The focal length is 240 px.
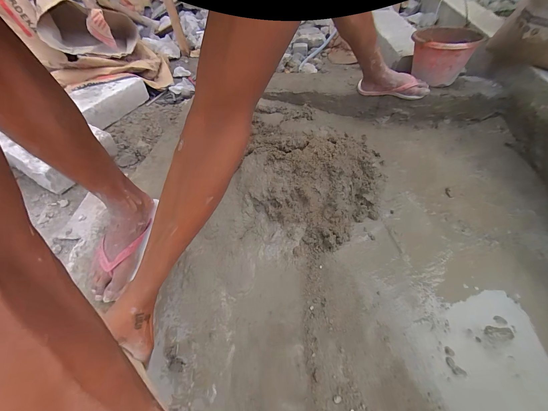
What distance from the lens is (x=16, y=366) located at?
5.03 inches

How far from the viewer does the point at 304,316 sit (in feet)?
1.78

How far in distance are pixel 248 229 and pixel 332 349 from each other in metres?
0.34

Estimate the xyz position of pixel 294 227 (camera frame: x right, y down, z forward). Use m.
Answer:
(0.057, 0.060, 0.661)

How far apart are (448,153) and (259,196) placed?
0.71 m

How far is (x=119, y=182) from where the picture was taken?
18.37 inches

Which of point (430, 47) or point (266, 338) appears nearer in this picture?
point (266, 338)

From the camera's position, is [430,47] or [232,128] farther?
[430,47]

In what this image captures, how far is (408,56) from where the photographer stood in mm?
977

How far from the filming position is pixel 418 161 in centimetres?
84.3

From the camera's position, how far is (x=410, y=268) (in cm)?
60.1

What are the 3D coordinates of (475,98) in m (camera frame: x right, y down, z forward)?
(0.725, -0.386, 0.872)

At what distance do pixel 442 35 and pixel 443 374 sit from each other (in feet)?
3.62

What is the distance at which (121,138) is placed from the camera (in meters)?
0.96

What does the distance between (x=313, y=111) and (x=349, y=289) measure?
2.281 ft

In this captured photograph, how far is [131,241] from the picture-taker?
49.7cm

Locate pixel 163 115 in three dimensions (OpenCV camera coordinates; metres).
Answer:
(-0.469, -0.382, 1.025)

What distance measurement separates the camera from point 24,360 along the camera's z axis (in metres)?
0.13

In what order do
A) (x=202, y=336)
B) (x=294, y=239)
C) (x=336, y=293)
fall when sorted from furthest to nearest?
(x=294, y=239), (x=336, y=293), (x=202, y=336)

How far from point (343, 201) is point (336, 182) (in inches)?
2.24

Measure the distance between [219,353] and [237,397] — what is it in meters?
0.08

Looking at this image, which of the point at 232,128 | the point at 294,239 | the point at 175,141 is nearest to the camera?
the point at 232,128

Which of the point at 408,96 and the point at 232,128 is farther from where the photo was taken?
the point at 408,96
